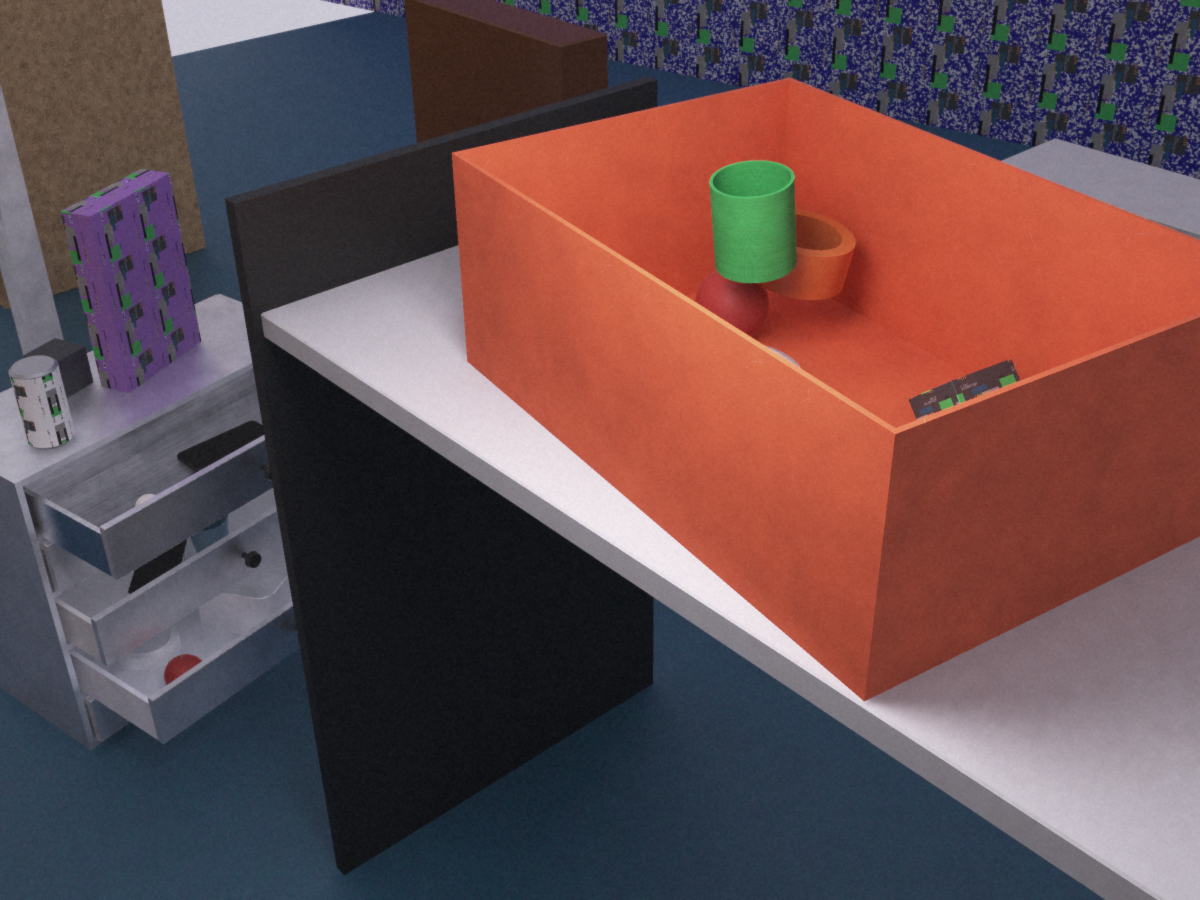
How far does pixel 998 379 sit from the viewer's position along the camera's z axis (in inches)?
48.80

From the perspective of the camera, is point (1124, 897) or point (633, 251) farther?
point (633, 251)

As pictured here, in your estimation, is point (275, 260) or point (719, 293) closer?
point (719, 293)

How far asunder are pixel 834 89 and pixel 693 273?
3.487 metres

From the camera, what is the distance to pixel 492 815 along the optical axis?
2.062m

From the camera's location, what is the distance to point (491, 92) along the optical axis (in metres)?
2.806

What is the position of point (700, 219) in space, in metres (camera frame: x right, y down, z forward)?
(0.107, -0.246, 1.482)

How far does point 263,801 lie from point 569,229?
1283 millimetres

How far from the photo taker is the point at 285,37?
5609mm

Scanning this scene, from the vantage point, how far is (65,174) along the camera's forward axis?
11.448 feet

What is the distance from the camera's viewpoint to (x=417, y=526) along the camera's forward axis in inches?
70.59

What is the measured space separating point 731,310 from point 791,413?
44.7 centimetres

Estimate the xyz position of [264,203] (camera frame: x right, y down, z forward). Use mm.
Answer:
(-352, -258, 1456)

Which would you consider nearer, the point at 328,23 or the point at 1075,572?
the point at 1075,572

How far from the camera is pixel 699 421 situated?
1052 millimetres

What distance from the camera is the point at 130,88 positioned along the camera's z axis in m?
3.513

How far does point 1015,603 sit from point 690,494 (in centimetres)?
25.8
